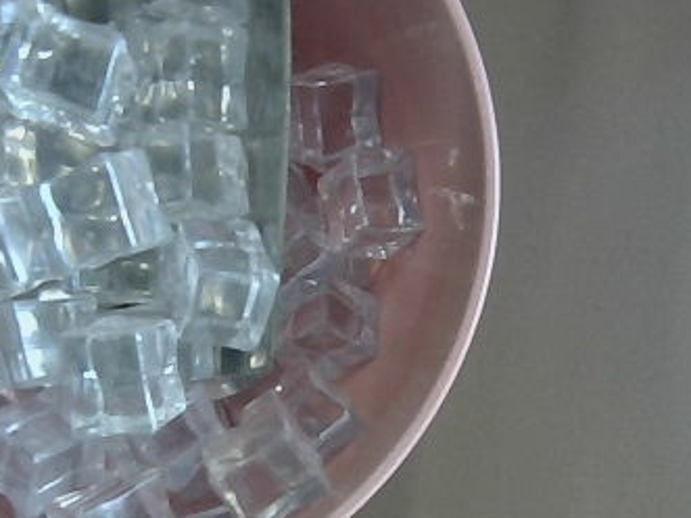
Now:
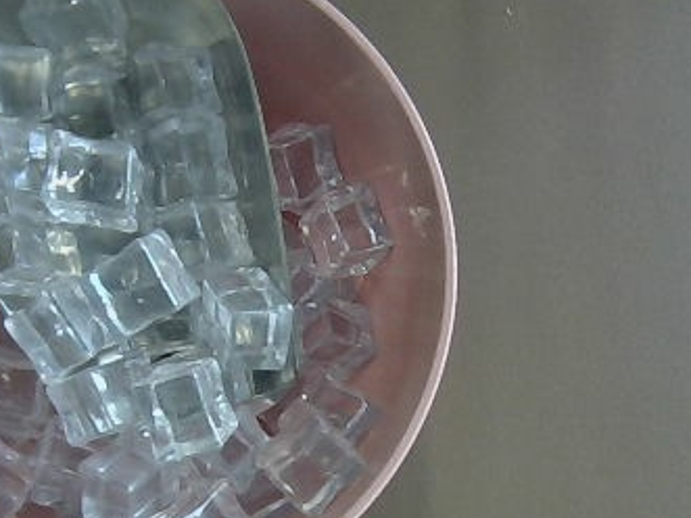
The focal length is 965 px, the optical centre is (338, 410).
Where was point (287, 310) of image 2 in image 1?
[271, 280]
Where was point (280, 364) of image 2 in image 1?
[253, 345]
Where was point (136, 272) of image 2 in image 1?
[97, 196]
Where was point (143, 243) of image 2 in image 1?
[108, 160]
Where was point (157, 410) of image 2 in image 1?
[89, 370]
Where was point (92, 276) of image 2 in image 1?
[43, 190]
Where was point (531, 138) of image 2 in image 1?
[610, 144]
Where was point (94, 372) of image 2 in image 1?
[23, 308]
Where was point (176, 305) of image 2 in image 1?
[135, 247]
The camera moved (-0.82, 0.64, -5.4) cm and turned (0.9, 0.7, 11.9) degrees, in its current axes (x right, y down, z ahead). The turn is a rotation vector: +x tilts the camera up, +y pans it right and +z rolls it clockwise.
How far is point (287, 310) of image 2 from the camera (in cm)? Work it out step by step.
Same point in image 1: (271, 280)
Lens distortion: small
Without the rotation = (271, 280) rotated by (-0.9, -0.7, -11.9) degrees = (236, 313)
Shift in x = 236 - 287 = -51 px
Pixels from centre = 236 - 338 = -102 px
Depth = (focal length * move right - pixels from centre * move ahead) / shift = (965 * (-0.82) - (-102) * (-5.4)) / (-51) = (-791.3 - 550.8) / (-51) = -1342.1 / (-51) = 26.3 cm
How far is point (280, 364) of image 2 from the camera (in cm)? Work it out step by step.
Same point in image 1: (253, 345)
Lens distortion: small
Without the rotation = (253, 345) rotated by (-0.9, -0.7, -11.9) degrees = (231, 380)
Shift in x = 231 - 280 = -49 px
Pixels from centre = 231 - 338 = -107 px
Depth = (focal length * move right - pixels from centre * move ahead) / shift = (965 * (-0.82) - (-107) * (-5.4)) / (-49) = (-791.3 - 577.8) / (-49) = -1369.1 / (-49) = 27.9 cm
